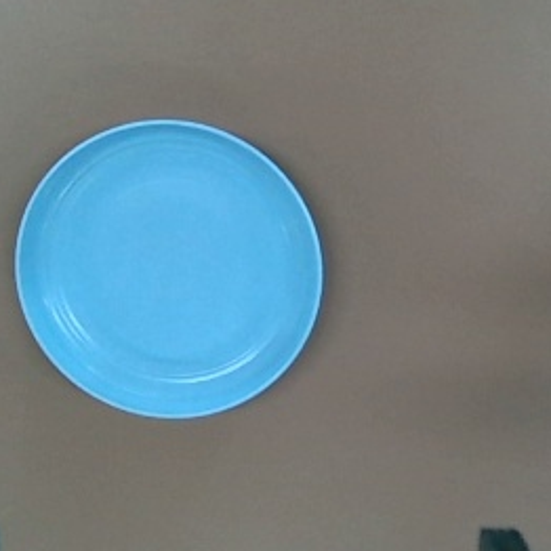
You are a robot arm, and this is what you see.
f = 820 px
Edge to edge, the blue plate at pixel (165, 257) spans 7.8 in.
